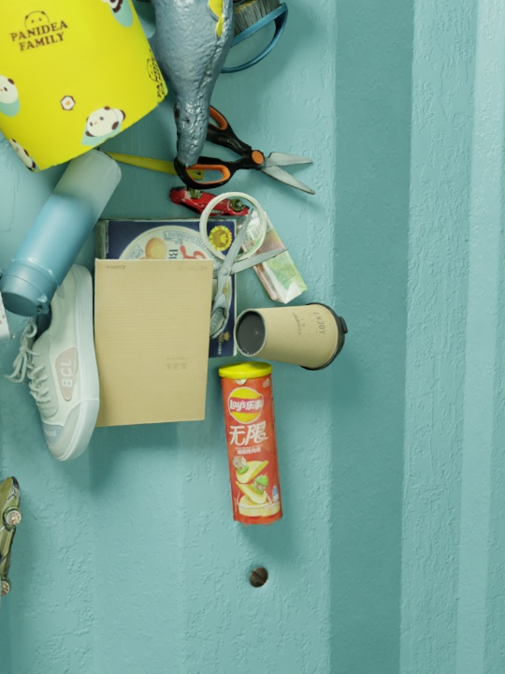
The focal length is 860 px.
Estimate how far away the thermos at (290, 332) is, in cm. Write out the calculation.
Opposite edges: (237, 319), (344, 343)
Physical size parallel to the image plane ≈ 14.4 cm
Apparent size = √((344 − 237)² + (343 − 319)²) = 110 px
Depth = focal length × physical size / apparent size = 860 × 14.4 / 110 = 112.6 cm
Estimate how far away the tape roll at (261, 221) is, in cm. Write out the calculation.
Opposite edges: (199, 223), (268, 223)
Physical size parallel to the image plane ≈ 8.8 cm
Apparent size = 268 − 199 = 69 px
Depth = focal length × physical size / apparent size = 860 × 8.8 / 69 = 109.7 cm
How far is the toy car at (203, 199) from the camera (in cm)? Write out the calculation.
Opposite edges: (168, 194), (247, 213)
Physical size parallel to the image plane ≈ 10.4 cm
Apparent size = √((247 − 168)² + (213 − 194)²) = 81 px
Depth = focal length × physical size / apparent size = 860 × 10.4 / 81 = 110.4 cm
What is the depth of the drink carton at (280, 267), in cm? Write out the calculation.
Opposite edges: (249, 211), (297, 297)
Physical size parallel to the image plane ≈ 13.1 cm
Apparent size = √((297 − 249)² + (297 − 211)²) = 98 px
Depth = focal length × physical size / apparent size = 860 × 13.1 / 98 = 115.0 cm
